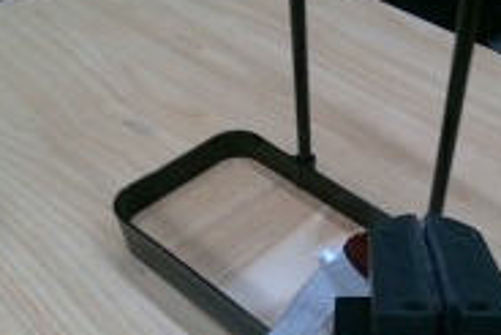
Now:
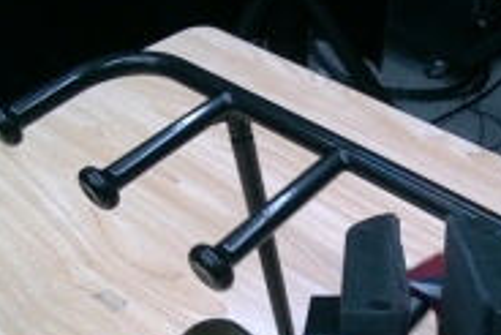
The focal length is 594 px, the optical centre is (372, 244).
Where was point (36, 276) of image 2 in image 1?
[72, 106]
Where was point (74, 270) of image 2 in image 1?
[107, 105]
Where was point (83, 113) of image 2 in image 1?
out of view
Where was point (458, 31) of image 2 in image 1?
[457, 3]
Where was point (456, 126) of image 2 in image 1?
hidden
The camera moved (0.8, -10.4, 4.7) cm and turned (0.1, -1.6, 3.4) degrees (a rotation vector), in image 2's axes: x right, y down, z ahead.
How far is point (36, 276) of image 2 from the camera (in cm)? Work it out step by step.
In image 1: (72, 106)
Lens distortion: small
With the camera's turn undone = (72, 106) rotated by (-0.1, 1.6, -3.4) degrees = (85, 126)
Parallax in y = 126 - 276 = -150 px
Pixels from centre = 126 - 244 = -118 px
Depth = (focal length · move down - pixels from centre · move ahead) / parallax = (594 · (-10.4) - (-118) · 4.7) / (-150) = (-6177.6 - (-554.6)) / (-150) = -5623 / (-150) = 37.5 cm
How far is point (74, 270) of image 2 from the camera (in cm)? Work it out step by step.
In image 1: (107, 105)
Lens distortion: small
With the camera's turn undone = (107, 105) rotated by (-0.1, 1.6, -3.4) degrees = (119, 123)
Parallax in y = 123 - 270 = -147 px
Pixels from centre = 123 - 244 = -121 px
Depth = (focal length · move down - pixels from centre · move ahead) / parallax = (594 · (-10.4) - (-121) · 4.7) / (-147) = (-6177.6 - (-568.7)) / (-147) = -5608.9 / (-147) = 38.2 cm
